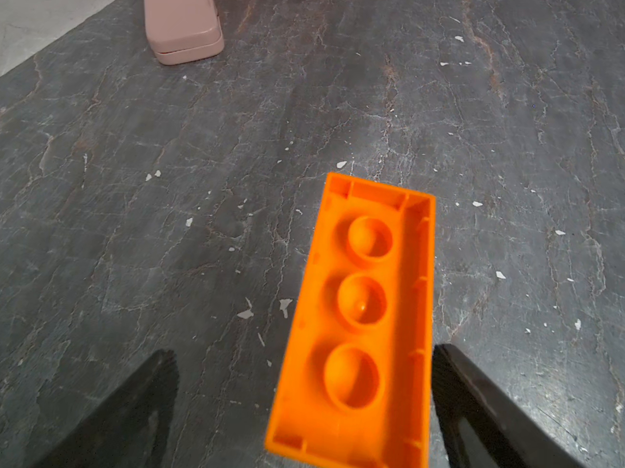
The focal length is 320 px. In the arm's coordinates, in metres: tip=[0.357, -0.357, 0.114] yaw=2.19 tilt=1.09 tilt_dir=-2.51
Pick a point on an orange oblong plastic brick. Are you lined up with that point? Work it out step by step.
Orange oblong plastic brick: pixel (349, 412)
Spot straight below the gripper: (305, 369)
Gap right in the picture ≈ 0.010 m
Gap up in the picture ≈ -0.011 m
Picture right, in the arm's axes = (cos(yaw), sin(yaw)) = (cos(2.19), sin(2.19)) = (-0.580, 0.814)
Picture up, in the arm's axes = (-sin(yaw), cos(yaw)) = (-0.814, -0.580)
Move = gap right × picture right + gap up × picture up = 0.010 × (-0.580, 0.814) + (-0.011) × (-0.814, -0.580) = (0.003, 0.015) m
Goal = tip + move = (0.357, -0.357) + (0.003, 0.015) = (0.360, -0.342) m
Distance to move = √(0.003² + 0.015²) = 0.015 m
Lined up (within 0.02 m)? 0.015 < 0.02, so yes
